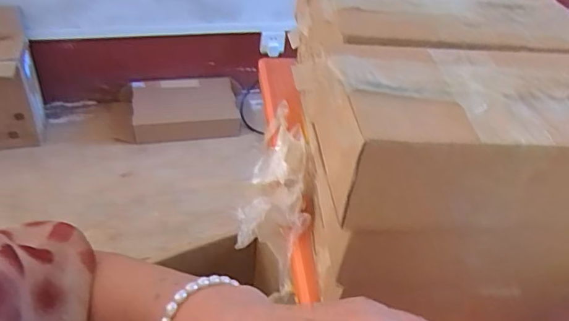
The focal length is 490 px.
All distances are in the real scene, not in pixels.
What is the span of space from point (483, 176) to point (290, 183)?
0.24m

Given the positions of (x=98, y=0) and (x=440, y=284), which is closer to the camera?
(x=440, y=284)

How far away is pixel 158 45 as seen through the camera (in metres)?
1.62

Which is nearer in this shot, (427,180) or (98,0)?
(427,180)

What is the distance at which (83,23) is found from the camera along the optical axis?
153.8cm

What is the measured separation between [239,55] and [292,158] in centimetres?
125.3

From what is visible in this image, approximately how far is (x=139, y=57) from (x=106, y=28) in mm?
136

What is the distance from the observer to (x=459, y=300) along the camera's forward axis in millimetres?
378

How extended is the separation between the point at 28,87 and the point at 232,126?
629mm

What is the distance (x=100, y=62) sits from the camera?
1.58 metres

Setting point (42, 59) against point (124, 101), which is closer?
point (42, 59)

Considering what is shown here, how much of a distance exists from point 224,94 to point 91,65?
1.487ft

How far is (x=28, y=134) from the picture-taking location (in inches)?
59.25

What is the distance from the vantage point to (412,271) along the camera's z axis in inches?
13.57

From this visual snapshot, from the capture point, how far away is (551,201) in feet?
0.96

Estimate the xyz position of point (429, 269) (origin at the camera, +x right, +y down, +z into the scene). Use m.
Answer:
(0.103, 0.077, 0.344)

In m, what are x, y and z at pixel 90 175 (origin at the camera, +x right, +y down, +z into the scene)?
(-0.592, 0.046, 1.483)

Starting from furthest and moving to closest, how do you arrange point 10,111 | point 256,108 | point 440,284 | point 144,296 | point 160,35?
point 256,108
point 160,35
point 10,111
point 440,284
point 144,296

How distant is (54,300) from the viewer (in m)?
0.31

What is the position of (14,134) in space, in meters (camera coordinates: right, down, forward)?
(-0.829, -0.081, 1.491)

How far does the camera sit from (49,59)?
1508 millimetres

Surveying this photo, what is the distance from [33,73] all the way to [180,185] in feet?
1.83

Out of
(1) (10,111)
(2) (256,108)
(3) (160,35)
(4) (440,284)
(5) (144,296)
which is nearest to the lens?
(5) (144,296)
